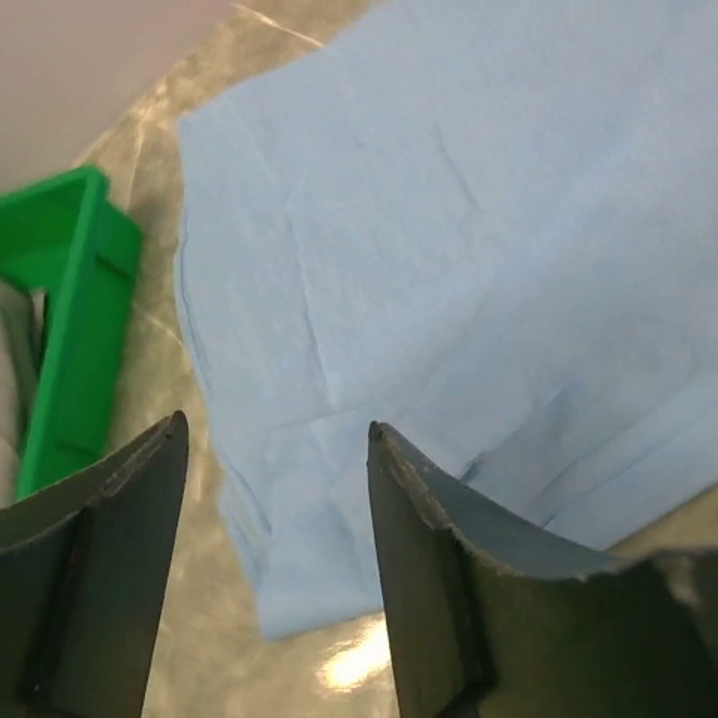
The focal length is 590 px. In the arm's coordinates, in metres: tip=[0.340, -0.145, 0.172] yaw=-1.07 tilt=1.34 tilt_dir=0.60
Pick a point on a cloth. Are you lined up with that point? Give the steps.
Cloth: pixel (483, 228)
Where the gripper would land, going straight down: (421, 527)
Offset right in the image: about 0.049 m
Offset up in the image: about 0.151 m
Image right, in the arm's axes = (cos(yaw), sin(yaw)) = (cos(-1.07), sin(-1.07)) = (0.480, -0.877)
Image up, in the arm's axes = (-sin(yaw), cos(yaw)) = (0.877, 0.480)
Move = offset right * image right + offset up * image up = 0.049 * (0.480, -0.877) + 0.151 * (0.877, 0.480) = (0.156, 0.030) m
Goal = tip + move = (0.340, -0.145) + (0.156, 0.030) = (0.496, -0.115) m
Length of the move = sqrt(0.156^2 + 0.030^2) = 0.159 m
Lined up (within 0.02 m)? 0.159 >= 0.02, so no
